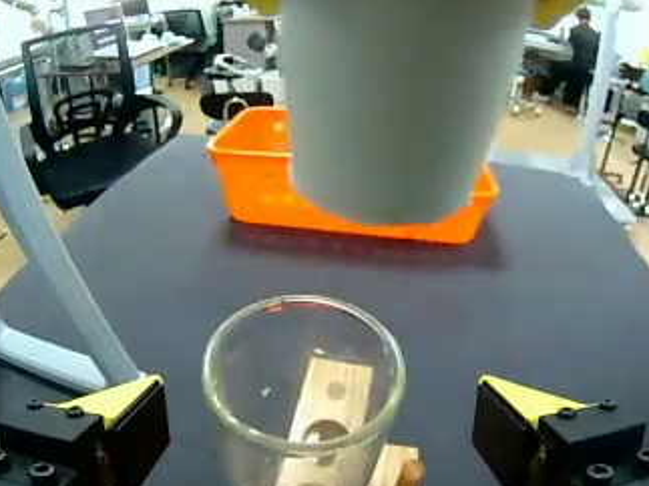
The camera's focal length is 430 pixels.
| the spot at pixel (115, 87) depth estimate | 1458 mm |
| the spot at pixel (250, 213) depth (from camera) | 449 mm |
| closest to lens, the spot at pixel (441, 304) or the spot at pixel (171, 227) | the spot at pixel (441, 304) |
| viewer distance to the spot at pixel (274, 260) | 404 mm |
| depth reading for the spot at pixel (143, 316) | 332 mm |
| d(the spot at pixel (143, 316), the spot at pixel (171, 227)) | 137 mm |
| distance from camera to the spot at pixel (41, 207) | 191 mm |
